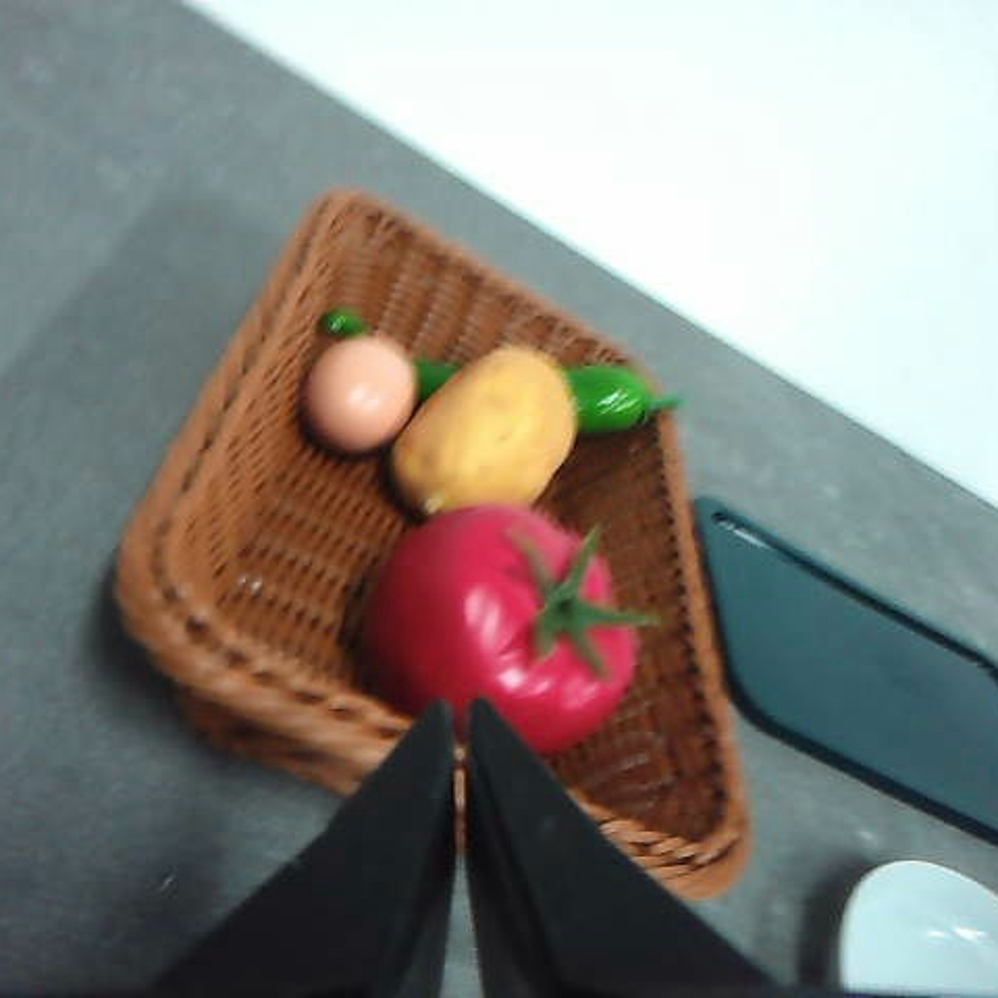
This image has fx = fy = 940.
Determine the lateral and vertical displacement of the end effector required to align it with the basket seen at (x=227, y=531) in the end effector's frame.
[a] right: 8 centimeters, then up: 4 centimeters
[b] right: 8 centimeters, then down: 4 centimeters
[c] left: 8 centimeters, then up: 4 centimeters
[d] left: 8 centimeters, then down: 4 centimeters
[d] left: 8 centimeters, then down: 4 centimeters

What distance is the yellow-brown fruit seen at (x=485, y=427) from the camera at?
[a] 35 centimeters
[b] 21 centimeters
[a] 35 centimeters

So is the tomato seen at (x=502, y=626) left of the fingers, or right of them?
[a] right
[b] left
[a] right

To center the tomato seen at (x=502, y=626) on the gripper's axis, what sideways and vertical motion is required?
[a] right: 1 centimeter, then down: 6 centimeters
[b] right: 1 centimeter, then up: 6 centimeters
[a] right: 1 centimeter, then down: 6 centimeters

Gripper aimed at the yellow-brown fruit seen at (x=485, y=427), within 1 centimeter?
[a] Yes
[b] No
[b] No

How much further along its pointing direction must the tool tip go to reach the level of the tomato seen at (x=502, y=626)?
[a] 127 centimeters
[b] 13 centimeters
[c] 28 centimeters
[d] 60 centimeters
[b] 13 centimeters

